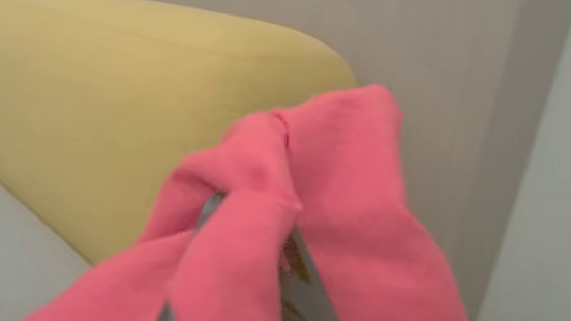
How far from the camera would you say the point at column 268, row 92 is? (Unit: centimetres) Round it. Somewhere near 59 cm.
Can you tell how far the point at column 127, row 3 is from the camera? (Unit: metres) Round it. Roughly 0.77 m from the viewpoint.
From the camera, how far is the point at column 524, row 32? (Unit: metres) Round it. About 0.67 m.
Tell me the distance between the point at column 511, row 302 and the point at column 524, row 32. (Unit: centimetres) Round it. It comes to 51 cm.
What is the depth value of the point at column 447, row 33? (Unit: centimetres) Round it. It's about 70 cm away.
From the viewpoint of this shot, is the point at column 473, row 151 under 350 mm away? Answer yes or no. no
